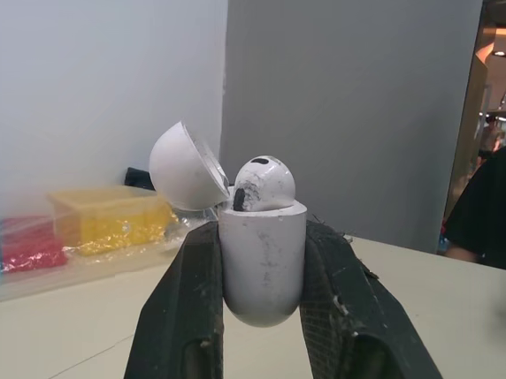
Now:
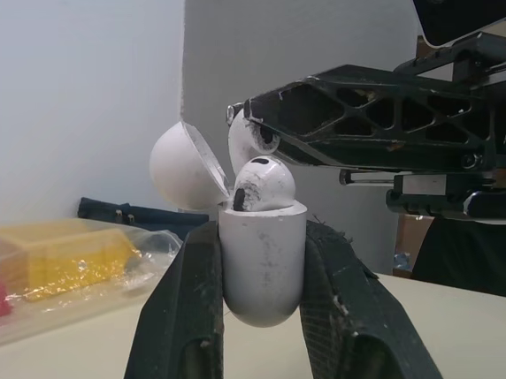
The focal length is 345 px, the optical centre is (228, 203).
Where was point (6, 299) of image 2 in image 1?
[63, 249]
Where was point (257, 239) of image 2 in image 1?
moved
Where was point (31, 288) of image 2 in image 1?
[83, 242]
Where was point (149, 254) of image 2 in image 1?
[184, 219]
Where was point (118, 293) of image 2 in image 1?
[156, 252]
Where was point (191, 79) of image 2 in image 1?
[234, 51]
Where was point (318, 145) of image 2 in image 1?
moved
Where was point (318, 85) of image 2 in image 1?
moved
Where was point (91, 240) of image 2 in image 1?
[134, 204]
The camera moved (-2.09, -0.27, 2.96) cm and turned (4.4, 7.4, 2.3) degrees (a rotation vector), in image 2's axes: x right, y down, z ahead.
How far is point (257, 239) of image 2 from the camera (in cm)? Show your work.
In image 1: it moved, so can't triangulate
Depth ≈ 7.4 cm
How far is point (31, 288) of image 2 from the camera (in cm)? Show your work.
In image 1: (83, 242)
Lens distortion: small
Corrected for the turn = (83, 242) rotated by (-4.4, -7.4, -2.3) degrees = (27, 280)
Parallax in y = 280 − 288 = -8 px, too small to triangulate
Depth ≈ 41.5 cm
